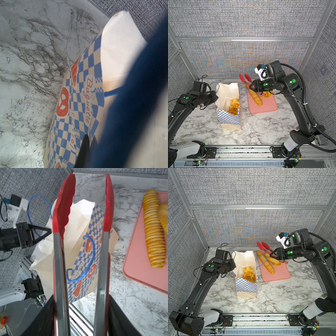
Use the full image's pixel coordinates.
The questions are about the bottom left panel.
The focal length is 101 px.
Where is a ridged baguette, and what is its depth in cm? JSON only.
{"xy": [153, 229], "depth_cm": 40.3}
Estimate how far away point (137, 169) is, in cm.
53.6
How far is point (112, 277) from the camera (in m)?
0.46
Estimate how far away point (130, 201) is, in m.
0.51
